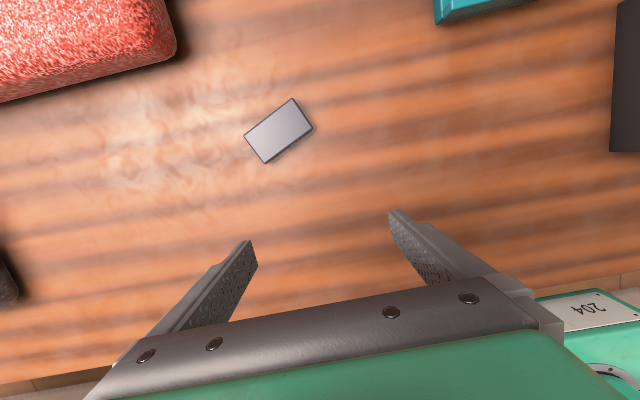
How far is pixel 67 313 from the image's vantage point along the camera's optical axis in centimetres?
31.9

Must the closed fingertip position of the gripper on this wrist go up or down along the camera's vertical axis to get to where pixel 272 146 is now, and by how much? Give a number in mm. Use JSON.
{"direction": "up", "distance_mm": 91}

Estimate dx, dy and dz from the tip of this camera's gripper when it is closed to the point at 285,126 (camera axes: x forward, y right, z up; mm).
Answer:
(68, -39, 112)

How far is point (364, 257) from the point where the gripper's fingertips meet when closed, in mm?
133

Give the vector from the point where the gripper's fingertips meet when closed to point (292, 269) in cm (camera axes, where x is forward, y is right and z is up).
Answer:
(11.7, -3.7, -6.0)

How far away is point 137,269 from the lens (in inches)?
11.92

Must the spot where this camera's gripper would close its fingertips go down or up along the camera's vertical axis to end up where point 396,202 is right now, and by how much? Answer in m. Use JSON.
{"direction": "up", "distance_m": 0.029}

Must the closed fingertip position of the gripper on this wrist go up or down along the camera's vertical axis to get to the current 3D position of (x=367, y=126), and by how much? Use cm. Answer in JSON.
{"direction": "up", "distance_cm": 11.5}

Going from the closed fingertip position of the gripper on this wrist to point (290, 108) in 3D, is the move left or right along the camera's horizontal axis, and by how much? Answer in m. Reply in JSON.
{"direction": "left", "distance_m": 0.033}

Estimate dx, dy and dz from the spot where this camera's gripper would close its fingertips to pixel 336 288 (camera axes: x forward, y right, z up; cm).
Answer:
(12.3, 2.1, -8.7)

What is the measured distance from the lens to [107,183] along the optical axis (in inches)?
10.93

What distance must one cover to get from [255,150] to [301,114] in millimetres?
65

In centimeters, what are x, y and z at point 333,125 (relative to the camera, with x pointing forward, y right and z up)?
(26.0, 1.5, 8.5)

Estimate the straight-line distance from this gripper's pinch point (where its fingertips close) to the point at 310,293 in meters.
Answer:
0.157

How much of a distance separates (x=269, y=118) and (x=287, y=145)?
0.034 meters

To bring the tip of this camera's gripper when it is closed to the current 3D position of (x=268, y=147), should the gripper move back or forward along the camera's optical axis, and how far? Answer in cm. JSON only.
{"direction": "forward", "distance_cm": 7.3}

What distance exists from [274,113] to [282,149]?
39mm

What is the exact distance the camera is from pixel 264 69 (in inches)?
9.75

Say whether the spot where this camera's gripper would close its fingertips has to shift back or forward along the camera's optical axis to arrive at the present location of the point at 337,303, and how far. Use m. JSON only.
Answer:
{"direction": "back", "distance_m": 0.113}

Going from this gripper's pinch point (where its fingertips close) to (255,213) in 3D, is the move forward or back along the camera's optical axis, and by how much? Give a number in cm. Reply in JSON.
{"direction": "forward", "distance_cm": 10.1}
